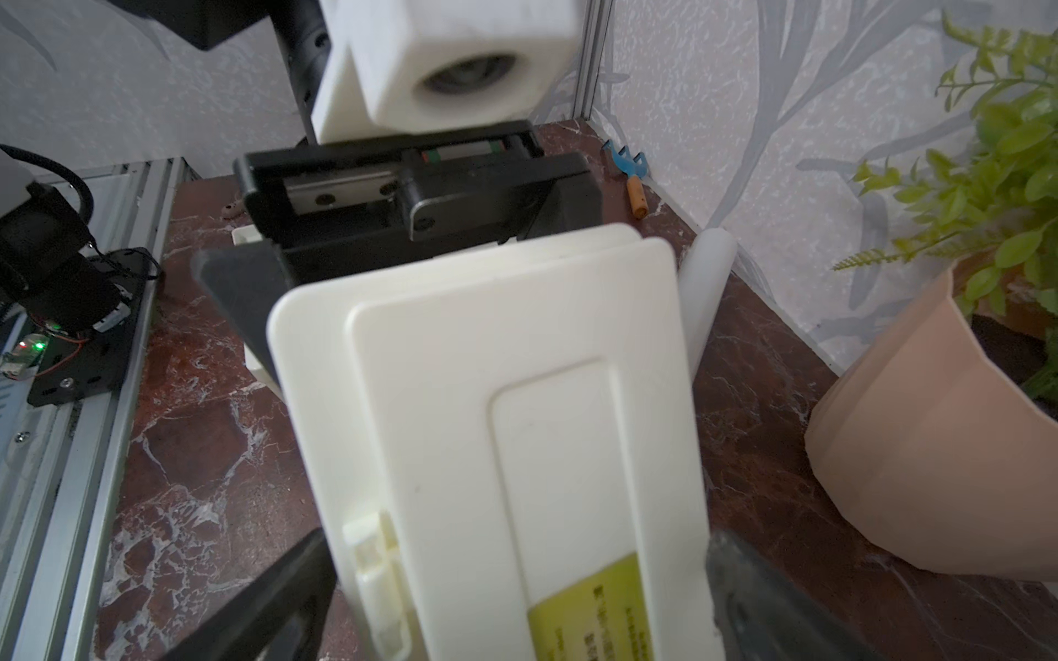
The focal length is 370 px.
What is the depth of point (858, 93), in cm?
38.0
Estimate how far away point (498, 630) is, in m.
0.08
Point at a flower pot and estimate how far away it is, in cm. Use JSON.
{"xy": [931, 444], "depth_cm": 24.4}
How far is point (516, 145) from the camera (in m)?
0.14
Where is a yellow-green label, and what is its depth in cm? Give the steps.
Location: (589, 623)
Edges: (529, 626), (644, 606)
Span in pixels = √((644 − 529)² + (626 − 606)²) = 117 px
True span ≈ 2.8 cm
Depth = focal length × true span / span in pixels = 370 × 2.8 / 117 = 8.9 cm
